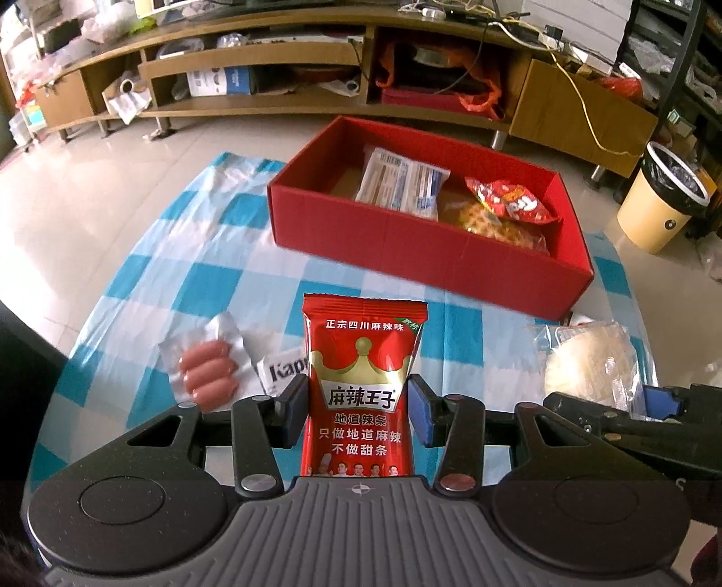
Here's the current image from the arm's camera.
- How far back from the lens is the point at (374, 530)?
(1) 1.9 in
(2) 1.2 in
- 1
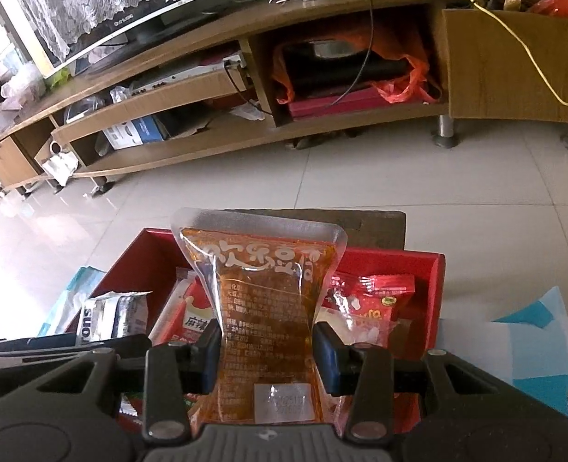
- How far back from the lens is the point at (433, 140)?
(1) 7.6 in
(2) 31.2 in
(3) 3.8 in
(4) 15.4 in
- 2
